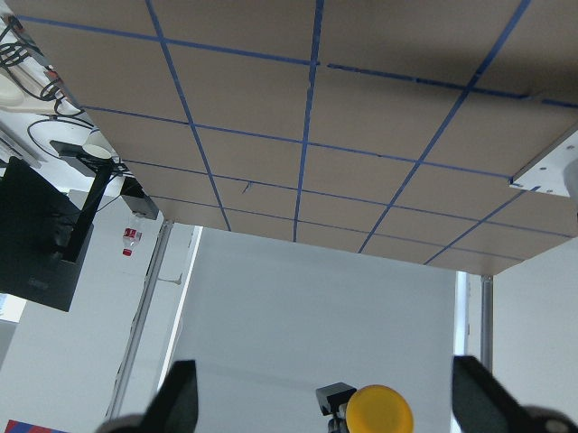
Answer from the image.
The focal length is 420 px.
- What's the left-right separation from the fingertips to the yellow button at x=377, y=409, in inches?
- Right by 2.4 in.
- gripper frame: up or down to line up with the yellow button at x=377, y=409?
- Down.
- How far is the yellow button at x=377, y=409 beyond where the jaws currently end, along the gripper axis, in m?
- 0.178 m.
